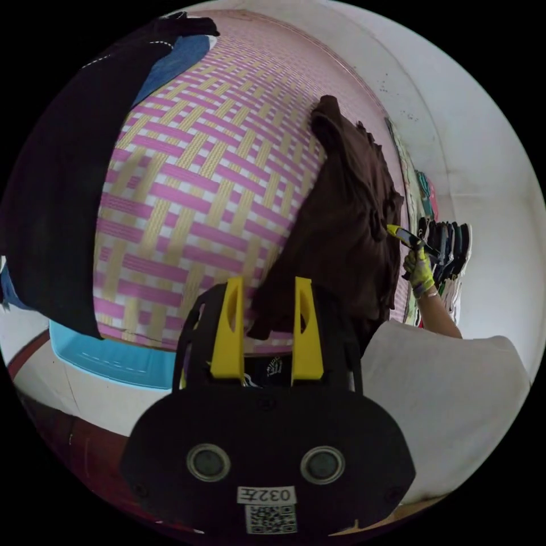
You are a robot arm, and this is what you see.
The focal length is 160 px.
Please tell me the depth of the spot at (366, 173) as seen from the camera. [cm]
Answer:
approximately 39.3 centimeters
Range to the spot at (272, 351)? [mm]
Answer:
approximately 242 millimeters
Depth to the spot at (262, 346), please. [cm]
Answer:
approximately 23.2 centimeters
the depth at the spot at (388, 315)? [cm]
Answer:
approximately 50.5 centimeters
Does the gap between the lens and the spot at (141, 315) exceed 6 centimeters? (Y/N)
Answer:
Y
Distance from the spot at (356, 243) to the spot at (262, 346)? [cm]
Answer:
approximately 30.4 centimeters
